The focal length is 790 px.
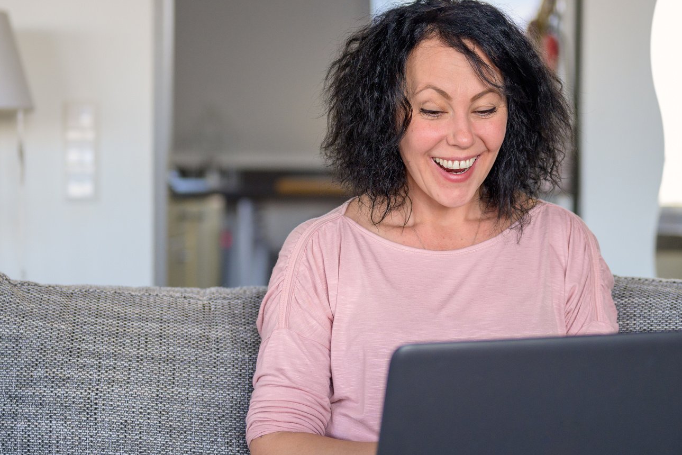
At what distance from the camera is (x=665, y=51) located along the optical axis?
9.01ft

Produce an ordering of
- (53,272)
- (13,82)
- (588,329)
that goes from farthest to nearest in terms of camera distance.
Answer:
(53,272), (13,82), (588,329)

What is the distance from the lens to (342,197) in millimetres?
3890

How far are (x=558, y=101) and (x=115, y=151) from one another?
1.76m

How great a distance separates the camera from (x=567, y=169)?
294 centimetres

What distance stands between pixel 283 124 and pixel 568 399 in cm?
365

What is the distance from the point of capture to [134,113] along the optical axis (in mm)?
2686

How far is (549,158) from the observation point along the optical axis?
4.63 feet

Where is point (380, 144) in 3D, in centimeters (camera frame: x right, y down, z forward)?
(6, -13, 126)

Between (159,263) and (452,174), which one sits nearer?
(452,174)

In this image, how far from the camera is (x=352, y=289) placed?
1181 mm

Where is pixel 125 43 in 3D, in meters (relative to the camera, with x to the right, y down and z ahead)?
(-0.72, -0.62, 2.66)

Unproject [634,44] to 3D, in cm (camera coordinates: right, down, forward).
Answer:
(103, -64, 275)

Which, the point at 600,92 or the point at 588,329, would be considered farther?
the point at 600,92

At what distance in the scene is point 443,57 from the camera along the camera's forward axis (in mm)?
1209

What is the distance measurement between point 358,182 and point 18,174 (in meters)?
1.77

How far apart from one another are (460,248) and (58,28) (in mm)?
1914

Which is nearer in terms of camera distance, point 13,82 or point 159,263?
point 13,82

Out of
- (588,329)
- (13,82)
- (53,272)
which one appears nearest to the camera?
(588,329)

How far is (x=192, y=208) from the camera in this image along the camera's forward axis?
3.62 m

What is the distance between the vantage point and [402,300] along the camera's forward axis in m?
1.18

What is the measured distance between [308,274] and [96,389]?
0.36m

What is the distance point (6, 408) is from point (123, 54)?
1714 millimetres
